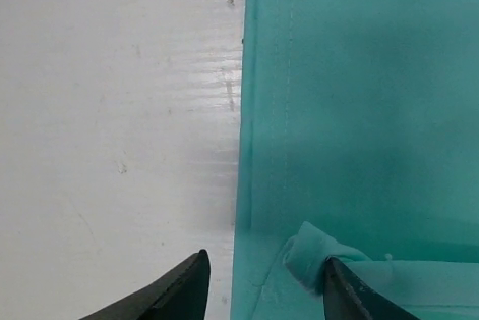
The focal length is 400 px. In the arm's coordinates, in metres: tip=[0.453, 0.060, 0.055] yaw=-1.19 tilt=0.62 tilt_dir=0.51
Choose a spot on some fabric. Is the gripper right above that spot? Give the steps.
Fabric: pixel (426, 116)
Where the gripper would land: (276, 232)
Offset right in the picture ≈ 0.062 m
Offset up in the picture ≈ 0.054 m
Picture right, in the arm's axes = (cos(yaw), sin(yaw)) = (cos(-1.19), sin(-1.19)) = (0.372, -0.928)
Picture up, in the arm's axes = (-sin(yaw), cos(yaw)) = (0.928, 0.372)
Move = offset right × picture right + offset up × picture up = 0.062 × (0.372, -0.928) + 0.054 × (0.928, 0.372) = (0.073, -0.037) m
Goal = tip + move = (0.453, 0.060) + (0.073, -0.037) = (0.526, 0.023) m
Length of the move = √(0.073² + (-0.037)²) = 0.082 m
Lined up (within 0.02 m)? 0.082 ≥ 0.02, so no
